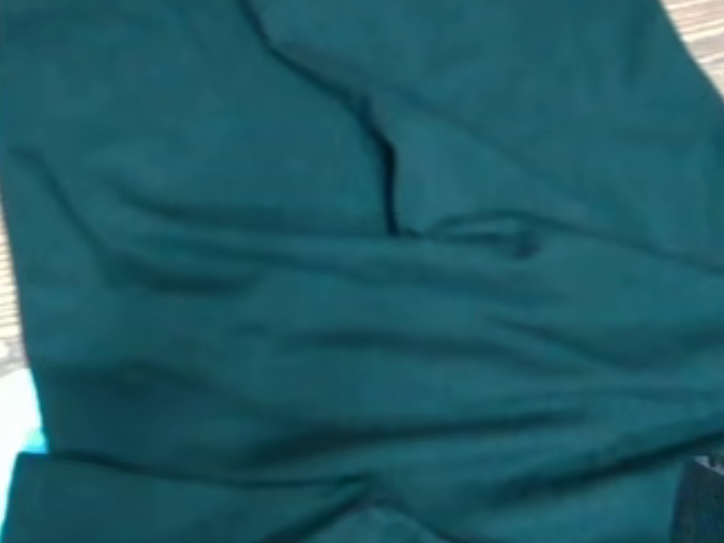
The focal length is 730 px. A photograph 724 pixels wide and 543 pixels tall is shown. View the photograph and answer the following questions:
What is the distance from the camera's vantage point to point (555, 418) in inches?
16.20

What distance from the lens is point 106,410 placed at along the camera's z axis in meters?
0.379

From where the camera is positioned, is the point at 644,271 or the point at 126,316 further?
the point at 644,271

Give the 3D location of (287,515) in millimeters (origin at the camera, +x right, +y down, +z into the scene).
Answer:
(-39, 124, 377)

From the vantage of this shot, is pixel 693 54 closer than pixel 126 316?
No

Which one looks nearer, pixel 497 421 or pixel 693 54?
pixel 497 421

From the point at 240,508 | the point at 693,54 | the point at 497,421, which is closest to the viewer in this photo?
the point at 240,508

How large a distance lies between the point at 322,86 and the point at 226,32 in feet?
0.212

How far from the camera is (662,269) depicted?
16.80 inches

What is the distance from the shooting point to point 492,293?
41.5 cm

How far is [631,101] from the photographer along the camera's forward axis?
43.6cm

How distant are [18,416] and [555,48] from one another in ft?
1.194

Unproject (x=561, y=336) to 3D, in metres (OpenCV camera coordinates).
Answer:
(0.112, 0.036, 0.416)

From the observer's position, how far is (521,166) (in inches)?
16.71

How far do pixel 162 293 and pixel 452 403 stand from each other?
0.169 metres

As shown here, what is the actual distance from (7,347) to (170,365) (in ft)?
0.291

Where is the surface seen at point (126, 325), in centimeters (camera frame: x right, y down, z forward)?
(-12.7, 2.9, 39.0)

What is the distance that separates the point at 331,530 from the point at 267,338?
0.104 meters

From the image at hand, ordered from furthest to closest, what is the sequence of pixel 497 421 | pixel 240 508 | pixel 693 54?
pixel 693 54 → pixel 497 421 → pixel 240 508

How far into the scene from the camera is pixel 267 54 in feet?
1.365

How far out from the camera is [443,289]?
41.2 centimetres

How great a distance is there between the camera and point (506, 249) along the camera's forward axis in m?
0.419

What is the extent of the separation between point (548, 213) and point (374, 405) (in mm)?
149
